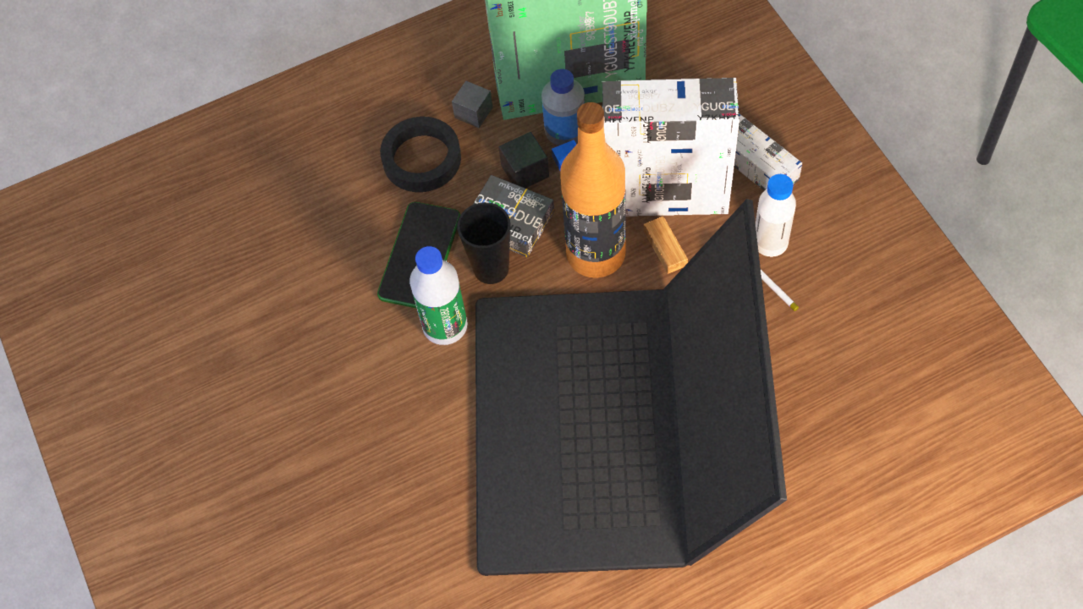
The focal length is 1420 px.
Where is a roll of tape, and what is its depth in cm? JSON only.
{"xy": [415, 130], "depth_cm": 191.0}
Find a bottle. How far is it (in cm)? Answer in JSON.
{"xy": [593, 199], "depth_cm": 164.1}
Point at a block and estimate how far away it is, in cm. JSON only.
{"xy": [472, 104], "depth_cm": 189.5}
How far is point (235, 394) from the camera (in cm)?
175.3
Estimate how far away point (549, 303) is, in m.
1.777
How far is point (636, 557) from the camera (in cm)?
161.5
